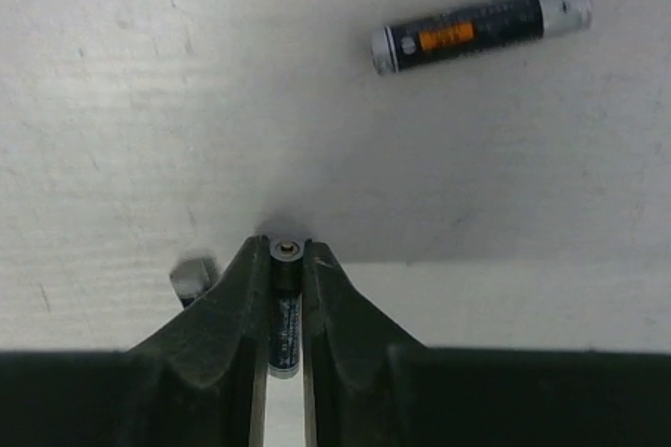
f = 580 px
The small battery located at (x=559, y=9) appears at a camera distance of 11.0 cm.
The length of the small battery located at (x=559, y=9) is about 4.3 cm.
